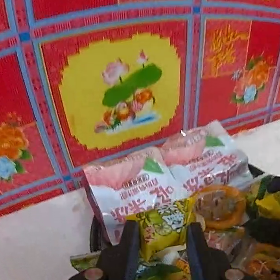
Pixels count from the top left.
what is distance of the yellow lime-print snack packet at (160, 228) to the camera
113mm
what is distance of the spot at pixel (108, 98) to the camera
213mm
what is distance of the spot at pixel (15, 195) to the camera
222mm
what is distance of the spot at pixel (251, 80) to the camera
272mm
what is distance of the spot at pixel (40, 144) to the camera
207mm
